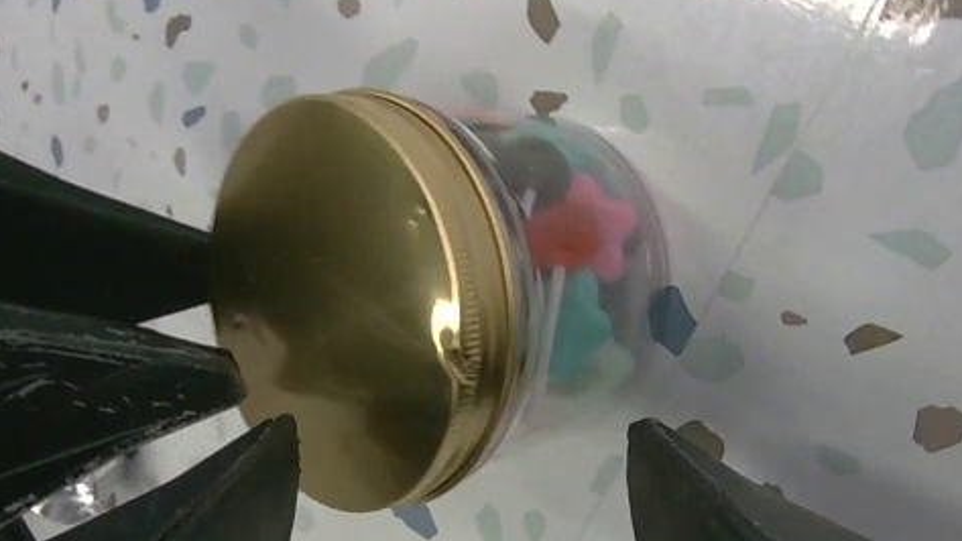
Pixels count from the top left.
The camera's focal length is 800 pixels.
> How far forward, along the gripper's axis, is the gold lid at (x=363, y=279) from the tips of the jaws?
1.7 centimeters
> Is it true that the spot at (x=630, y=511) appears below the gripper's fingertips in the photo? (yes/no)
yes
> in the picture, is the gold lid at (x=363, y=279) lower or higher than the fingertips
higher
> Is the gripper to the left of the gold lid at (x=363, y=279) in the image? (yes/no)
no
